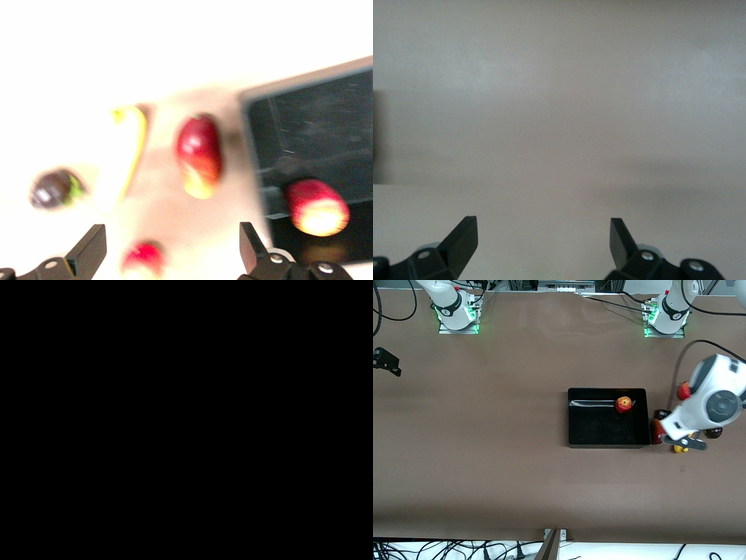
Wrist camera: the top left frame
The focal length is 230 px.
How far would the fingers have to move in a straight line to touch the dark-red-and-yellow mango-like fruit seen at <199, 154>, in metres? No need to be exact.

The dark-red-and-yellow mango-like fruit seen at <199, 154> is 0.13 m away.

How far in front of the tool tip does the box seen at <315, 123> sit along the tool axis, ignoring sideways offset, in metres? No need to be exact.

0.16 m along the approach axis.

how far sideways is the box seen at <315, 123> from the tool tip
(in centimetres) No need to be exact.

Something like 19 cm right.

